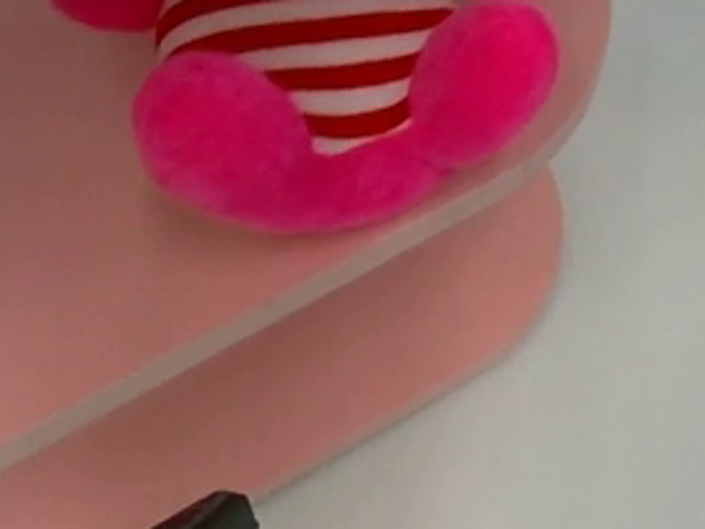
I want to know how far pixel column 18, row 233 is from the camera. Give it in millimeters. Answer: Pixel column 18, row 233 sits about 327 millimetres away.
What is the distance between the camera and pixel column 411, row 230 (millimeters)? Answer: Maybe 319 millimetres.
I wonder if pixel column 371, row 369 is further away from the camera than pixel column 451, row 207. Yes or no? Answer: yes
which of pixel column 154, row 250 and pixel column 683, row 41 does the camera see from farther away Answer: That would be pixel column 683, row 41.
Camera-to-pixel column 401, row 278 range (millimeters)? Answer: Depth: 491 millimetres.
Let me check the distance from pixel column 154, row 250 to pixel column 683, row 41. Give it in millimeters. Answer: Straight line: 383 millimetres.
